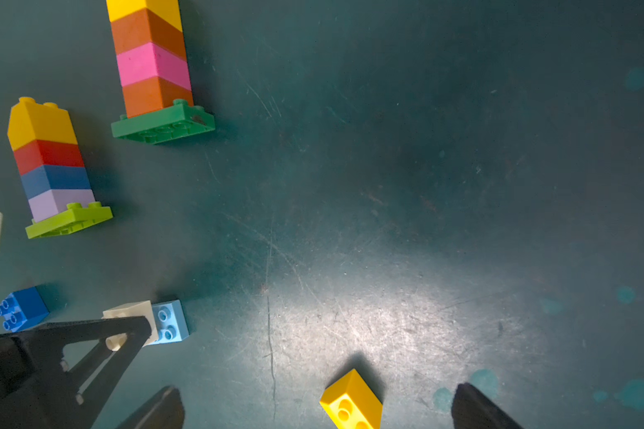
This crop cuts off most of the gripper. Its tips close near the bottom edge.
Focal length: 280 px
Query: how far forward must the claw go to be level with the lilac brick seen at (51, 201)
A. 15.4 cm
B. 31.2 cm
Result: A
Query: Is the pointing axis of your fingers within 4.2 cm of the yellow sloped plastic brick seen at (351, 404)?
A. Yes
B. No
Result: B
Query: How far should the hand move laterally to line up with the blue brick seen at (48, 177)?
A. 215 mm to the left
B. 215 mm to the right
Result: A
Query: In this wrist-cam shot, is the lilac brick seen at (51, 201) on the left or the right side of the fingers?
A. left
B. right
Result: A
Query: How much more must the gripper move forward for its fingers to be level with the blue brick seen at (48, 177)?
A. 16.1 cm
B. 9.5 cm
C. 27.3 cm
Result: A
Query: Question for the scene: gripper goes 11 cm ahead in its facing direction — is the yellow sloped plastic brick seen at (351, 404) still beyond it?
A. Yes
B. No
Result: B
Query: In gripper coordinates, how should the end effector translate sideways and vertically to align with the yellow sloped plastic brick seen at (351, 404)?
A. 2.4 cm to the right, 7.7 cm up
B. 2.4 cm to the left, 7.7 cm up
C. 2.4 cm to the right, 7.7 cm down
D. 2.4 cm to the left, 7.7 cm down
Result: C
